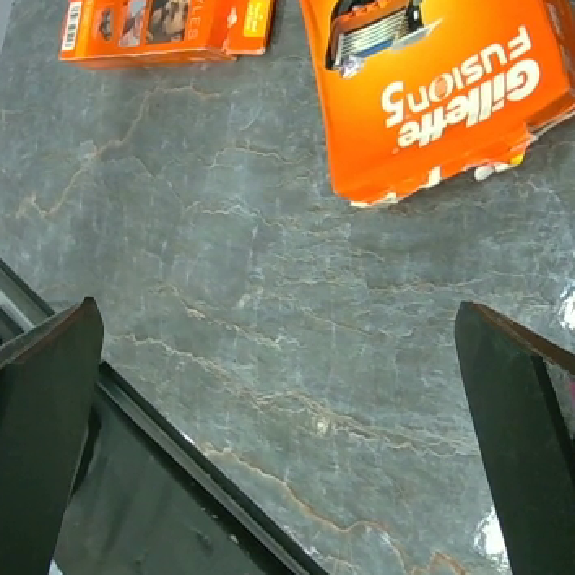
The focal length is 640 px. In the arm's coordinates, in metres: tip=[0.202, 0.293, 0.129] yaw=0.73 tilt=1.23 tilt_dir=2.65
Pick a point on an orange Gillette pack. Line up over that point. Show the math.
Orange Gillette pack: pixel (442, 33)
Spot straight below the gripper: (500, 337)
Error right in the picture ~ 0.000 m
Error up in the picture ~ 0.111 m
Picture right, in the arm's axes = (cos(yaw), sin(yaw)) = (cos(0.73), sin(0.73)) = (0.745, 0.667)
Picture up, in the arm's axes = (-sin(yaw), cos(yaw)) = (-0.667, 0.745)
Move = error right * picture right + error up * picture up = 0.000 * (0.745, 0.667) + 0.111 * (-0.667, 0.745) = (-0.074, 0.083) m
New position = tip + move = (0.202, 0.293) + (-0.074, 0.083) = (0.128, 0.376) m
Length of the move = sqrt((-0.074)**2 + 0.083**2) = 0.111 m
Lined up before moving (within 0.02 m)? 0.111 >= 0.02, so no
